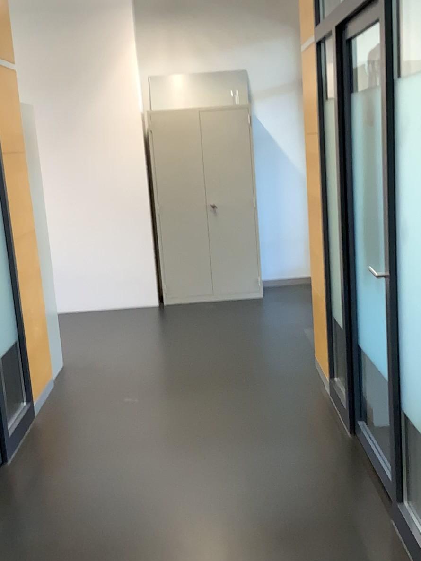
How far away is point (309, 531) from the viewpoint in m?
3.00

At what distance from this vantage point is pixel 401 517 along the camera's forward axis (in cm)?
295

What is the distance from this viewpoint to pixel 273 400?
179 inches

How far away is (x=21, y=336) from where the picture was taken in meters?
4.49

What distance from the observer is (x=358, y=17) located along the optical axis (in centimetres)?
300

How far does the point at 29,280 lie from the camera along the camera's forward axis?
4.66 m

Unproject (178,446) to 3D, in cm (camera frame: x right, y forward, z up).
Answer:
(-17, 394, -86)

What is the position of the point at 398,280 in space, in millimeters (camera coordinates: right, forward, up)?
(709, 2839, 2)

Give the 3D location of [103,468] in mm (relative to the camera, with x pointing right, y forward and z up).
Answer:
(-525, 3736, -923)

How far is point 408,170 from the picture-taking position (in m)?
2.64

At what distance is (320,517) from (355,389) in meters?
0.94

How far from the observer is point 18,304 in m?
4.35

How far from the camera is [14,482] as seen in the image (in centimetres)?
366
